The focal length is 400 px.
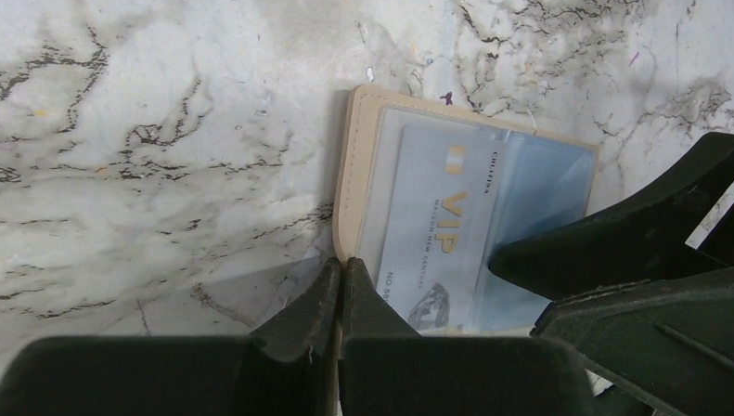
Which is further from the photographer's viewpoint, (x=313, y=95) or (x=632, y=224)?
(x=632, y=224)

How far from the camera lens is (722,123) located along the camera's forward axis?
12.38 inches

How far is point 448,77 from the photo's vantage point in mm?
165

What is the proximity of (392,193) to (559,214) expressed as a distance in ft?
0.354

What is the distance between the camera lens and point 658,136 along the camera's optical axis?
10.44 inches

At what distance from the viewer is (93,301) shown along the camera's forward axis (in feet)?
0.370

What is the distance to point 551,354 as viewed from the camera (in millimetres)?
33

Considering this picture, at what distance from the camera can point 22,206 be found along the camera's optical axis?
10.1cm

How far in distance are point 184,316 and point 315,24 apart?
104 millimetres

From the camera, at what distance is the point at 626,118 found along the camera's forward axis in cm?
24.2

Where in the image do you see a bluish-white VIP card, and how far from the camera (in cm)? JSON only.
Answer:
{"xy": [441, 230], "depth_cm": 17.3}

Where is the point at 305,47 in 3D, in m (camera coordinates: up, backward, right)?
(0.052, -0.132, -0.020)

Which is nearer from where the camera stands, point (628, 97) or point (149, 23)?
point (149, 23)

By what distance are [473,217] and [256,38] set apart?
115mm

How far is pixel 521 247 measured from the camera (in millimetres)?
180

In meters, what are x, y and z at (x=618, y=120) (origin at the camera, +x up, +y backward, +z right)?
(0.052, -0.237, 0.148)

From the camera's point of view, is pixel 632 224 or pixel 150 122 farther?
pixel 632 224

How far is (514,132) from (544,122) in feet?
0.083
